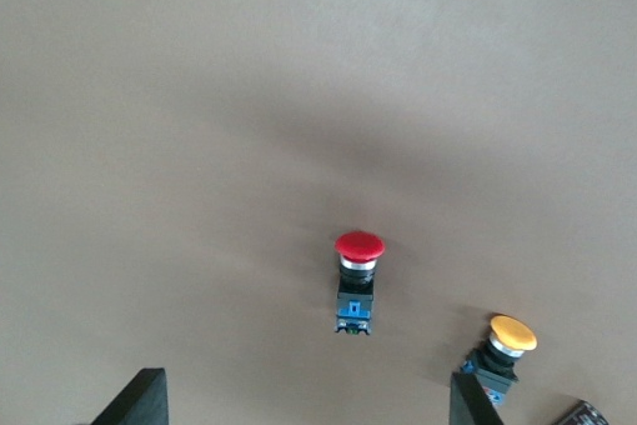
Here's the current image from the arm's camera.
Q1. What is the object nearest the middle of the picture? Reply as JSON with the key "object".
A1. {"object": "push button with a red mushroom cap"}

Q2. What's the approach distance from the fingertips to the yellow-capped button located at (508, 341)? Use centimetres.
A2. 21.6 cm.

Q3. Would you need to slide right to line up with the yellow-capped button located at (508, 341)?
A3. Yes.

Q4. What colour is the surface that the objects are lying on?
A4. The surface is a greyish beige.

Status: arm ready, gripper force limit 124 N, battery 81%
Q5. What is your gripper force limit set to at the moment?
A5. My gripper force limit is set to 124 N.

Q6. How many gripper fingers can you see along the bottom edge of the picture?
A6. Two gripper fingers

